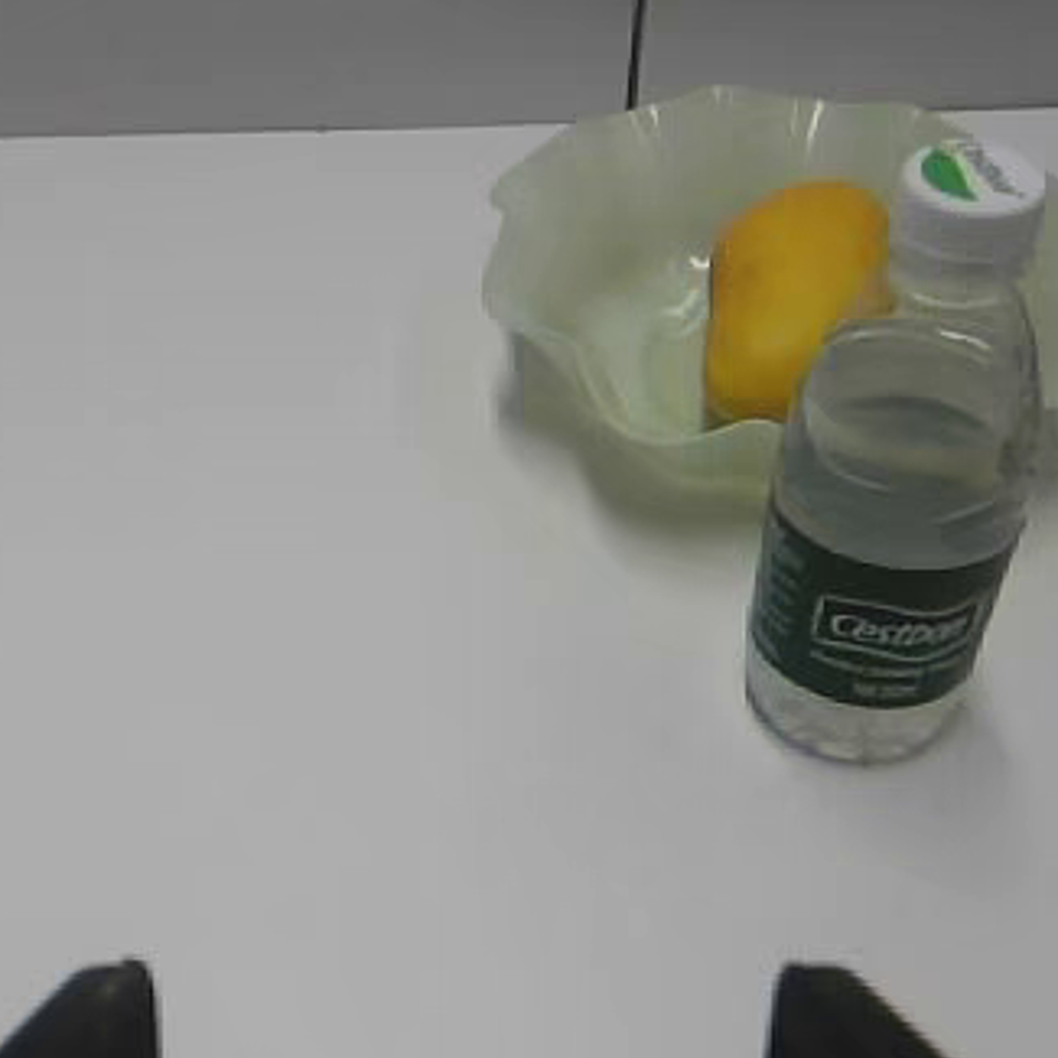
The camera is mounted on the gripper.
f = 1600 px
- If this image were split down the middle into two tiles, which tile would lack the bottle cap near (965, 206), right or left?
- Left
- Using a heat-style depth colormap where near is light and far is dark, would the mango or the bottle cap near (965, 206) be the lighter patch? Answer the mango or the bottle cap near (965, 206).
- The bottle cap
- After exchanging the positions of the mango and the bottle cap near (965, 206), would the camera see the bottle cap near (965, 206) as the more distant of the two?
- Yes
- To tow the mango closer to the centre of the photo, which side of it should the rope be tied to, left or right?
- Left
